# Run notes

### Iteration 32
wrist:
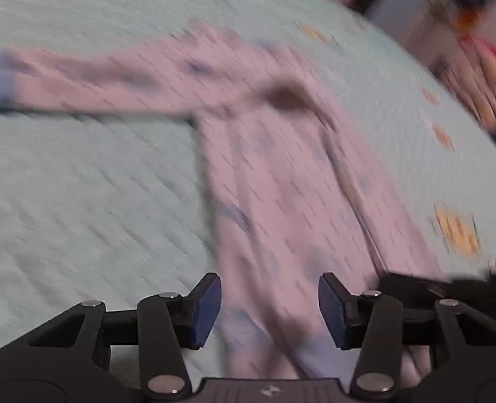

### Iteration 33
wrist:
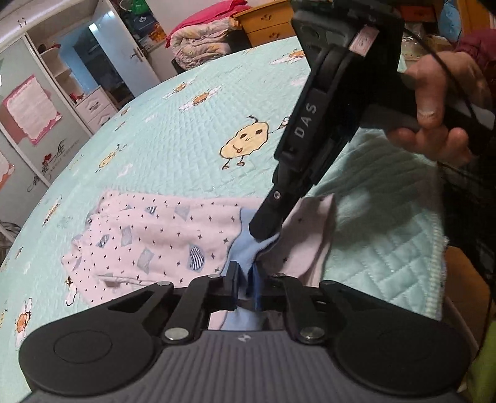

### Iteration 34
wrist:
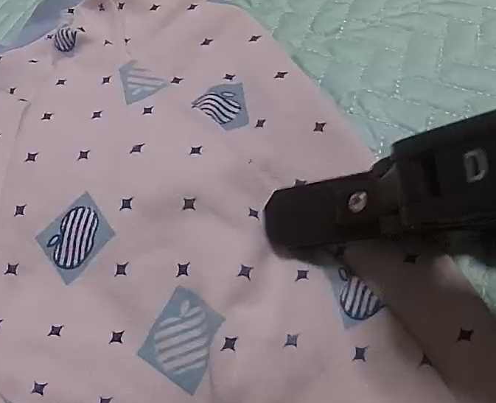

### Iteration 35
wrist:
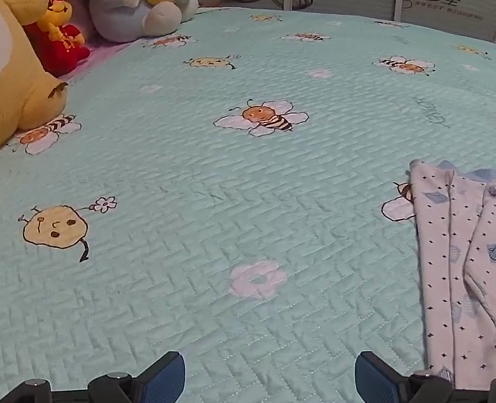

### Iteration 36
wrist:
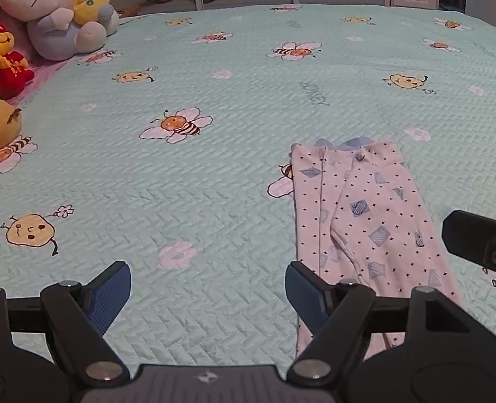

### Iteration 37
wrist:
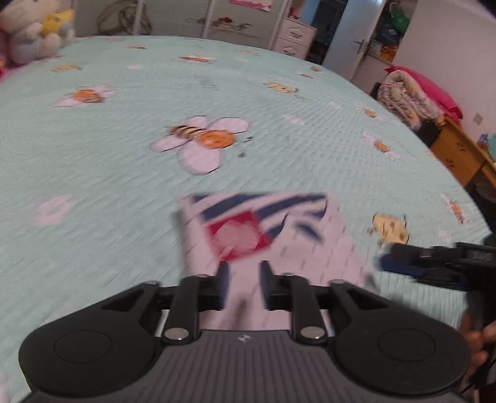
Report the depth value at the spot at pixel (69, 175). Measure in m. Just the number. 0.228
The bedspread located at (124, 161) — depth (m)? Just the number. 0.269
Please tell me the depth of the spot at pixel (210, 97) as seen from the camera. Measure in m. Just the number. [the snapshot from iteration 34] 0.211
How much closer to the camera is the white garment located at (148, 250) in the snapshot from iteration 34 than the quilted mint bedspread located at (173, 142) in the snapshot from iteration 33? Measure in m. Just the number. 0.278
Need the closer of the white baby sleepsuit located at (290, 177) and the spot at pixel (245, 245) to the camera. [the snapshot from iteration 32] spot at pixel (245, 245)
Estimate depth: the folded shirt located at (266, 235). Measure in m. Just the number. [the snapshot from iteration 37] 0.217
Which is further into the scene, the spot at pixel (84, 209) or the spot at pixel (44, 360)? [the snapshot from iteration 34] spot at pixel (84, 209)
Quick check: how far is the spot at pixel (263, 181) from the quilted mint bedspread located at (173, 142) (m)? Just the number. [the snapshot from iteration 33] 0.279
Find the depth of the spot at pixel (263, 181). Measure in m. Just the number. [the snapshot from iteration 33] 0.257
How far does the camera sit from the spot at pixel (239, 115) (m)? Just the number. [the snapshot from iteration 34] 0.202
